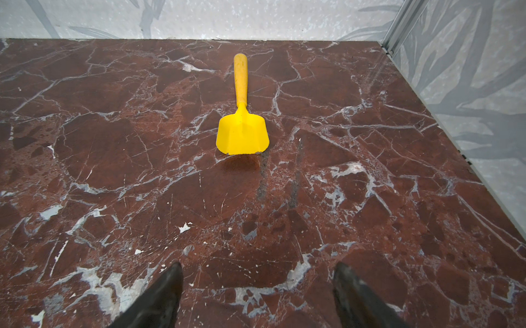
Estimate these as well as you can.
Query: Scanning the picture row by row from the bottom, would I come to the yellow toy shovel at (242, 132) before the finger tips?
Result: No.
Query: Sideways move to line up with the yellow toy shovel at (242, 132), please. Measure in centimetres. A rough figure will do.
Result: About 2 centimetres to the left.
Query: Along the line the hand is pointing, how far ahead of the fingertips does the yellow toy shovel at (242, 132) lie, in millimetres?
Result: 200 millimetres in the pointing direction.
